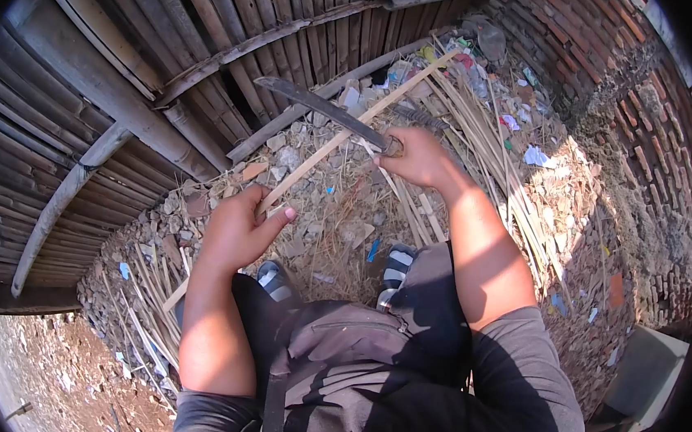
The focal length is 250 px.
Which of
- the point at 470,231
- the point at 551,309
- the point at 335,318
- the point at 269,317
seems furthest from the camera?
the point at 551,309

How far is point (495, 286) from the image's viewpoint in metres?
0.276

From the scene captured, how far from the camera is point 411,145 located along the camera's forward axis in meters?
0.353

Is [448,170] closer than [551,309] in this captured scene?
Yes

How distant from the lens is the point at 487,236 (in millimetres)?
296

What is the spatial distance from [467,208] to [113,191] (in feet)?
2.951

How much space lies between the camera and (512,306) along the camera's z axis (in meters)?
0.265

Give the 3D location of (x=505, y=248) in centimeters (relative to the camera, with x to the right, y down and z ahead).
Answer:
(20.8, 4.2, 27.8)

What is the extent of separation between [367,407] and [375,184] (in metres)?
0.638

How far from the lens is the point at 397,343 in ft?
1.123

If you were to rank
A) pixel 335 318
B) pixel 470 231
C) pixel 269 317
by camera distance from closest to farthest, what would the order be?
1. pixel 470 231
2. pixel 335 318
3. pixel 269 317

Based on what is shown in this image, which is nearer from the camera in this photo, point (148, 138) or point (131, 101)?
point (131, 101)

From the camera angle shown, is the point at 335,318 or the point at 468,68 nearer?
the point at 335,318

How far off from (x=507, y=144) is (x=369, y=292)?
0.756m

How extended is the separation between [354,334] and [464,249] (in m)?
0.198

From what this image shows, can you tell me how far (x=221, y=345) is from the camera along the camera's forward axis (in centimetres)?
25.6

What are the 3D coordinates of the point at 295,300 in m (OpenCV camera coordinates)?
(-0.138, 0.232, 0.657)

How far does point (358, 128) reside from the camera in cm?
34.9

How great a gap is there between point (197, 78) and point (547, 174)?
4.045 ft

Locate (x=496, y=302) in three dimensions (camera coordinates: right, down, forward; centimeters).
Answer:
(20.0, 11.4, 27.5)

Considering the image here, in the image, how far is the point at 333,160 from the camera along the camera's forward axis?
769 mm

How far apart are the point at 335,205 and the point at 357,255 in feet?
0.538

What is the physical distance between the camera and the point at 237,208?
0.947ft
